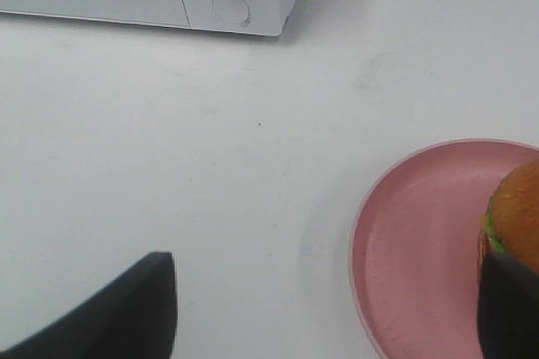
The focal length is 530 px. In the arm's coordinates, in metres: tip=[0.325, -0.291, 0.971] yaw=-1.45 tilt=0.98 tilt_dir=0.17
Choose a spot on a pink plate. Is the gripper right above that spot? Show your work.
Pink plate: pixel (415, 267)
Going straight down, the gripper lands: below the picture
Offset right in the picture ~ 0.045 m
Offset up in the picture ~ 0.098 m
Picture right, in the arm's axes = (cos(yaw), sin(yaw)) = (cos(-1.45), sin(-1.45)) = (0.121, -0.993)
Picture up, in the arm's axes = (-sin(yaw), cos(yaw)) = (0.993, 0.121)
Move = offset right * picture right + offset up * picture up = 0.045 * (0.121, -0.993) + 0.098 * (0.993, 0.121) = (0.103, -0.033) m
Goal = tip + move = (0.325, -0.291) + (0.103, -0.033) = (0.428, -0.324) m
Length of the move = sqrt(0.103**2 + (-0.033)**2) = 0.108 m
Lined up (within 0.02 m)? 0.108 >= 0.02, so no
